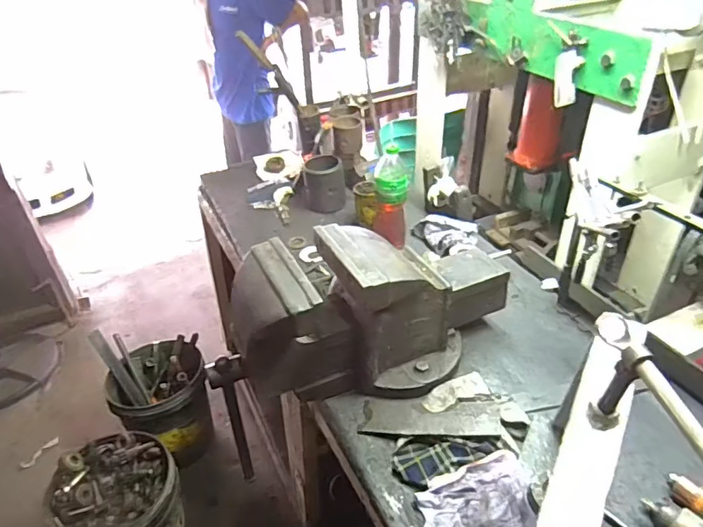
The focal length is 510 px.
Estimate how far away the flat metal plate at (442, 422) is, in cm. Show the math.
Edge pixels: (364, 417), (500, 417)
Real size ≈ 22.7 cm
Apparent size = 500 - 364 = 136 px
Depth = focal length * real size / apparent size = 510 * 22.7 / 136 = 85.1 cm
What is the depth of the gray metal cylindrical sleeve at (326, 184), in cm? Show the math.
Edge pixels: (323, 155), (323, 213)
Real size ≈ 16.6 cm
Apparent size = 213 - 155 = 58 px
Depth = focal length * real size / apparent size = 510 * 16.6 / 58 = 146.0 cm
